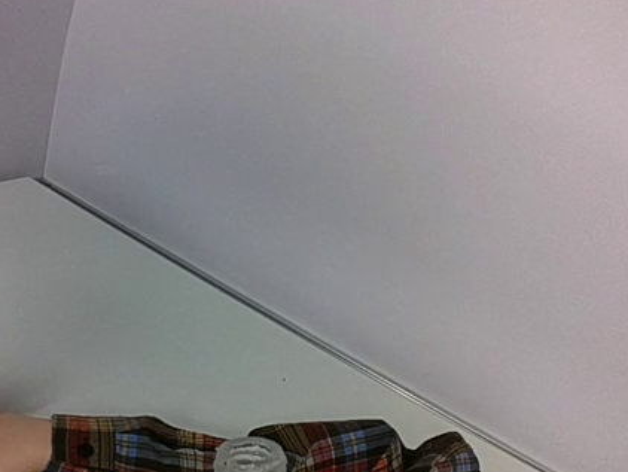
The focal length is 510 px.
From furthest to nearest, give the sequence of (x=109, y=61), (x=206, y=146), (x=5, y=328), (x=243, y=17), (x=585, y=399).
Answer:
(x=109, y=61) → (x=206, y=146) → (x=243, y=17) → (x=585, y=399) → (x=5, y=328)

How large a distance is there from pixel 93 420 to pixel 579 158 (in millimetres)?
583

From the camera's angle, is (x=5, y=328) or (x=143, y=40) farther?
(x=143, y=40)

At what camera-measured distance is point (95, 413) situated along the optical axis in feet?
1.447

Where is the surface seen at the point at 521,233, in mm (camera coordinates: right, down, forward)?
(256, -7, 598)

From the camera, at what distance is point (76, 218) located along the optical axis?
80.3 cm

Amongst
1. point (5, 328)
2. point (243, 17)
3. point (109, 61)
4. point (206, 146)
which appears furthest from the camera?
point (109, 61)

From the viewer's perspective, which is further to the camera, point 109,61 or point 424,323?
point 109,61

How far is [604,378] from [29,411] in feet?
2.195

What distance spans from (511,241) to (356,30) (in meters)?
0.330

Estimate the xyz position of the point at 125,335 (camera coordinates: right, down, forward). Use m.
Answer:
(-0.221, 0.117, 0.567)

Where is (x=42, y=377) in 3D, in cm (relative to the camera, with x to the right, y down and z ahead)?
(-27.3, 14.1, 45.2)

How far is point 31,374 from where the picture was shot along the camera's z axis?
0.449 m

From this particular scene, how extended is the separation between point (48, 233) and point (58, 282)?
0.485ft

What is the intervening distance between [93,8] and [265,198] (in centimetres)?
49.1

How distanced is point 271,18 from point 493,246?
0.426 m

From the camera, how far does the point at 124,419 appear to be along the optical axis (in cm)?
39.1

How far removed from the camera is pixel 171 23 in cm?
74.7

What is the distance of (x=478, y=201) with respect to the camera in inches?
24.16

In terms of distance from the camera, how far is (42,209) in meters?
0.782

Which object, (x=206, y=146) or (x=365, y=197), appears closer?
(x=365, y=197)

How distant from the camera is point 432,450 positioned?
43.6cm

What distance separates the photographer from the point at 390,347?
0.699 meters
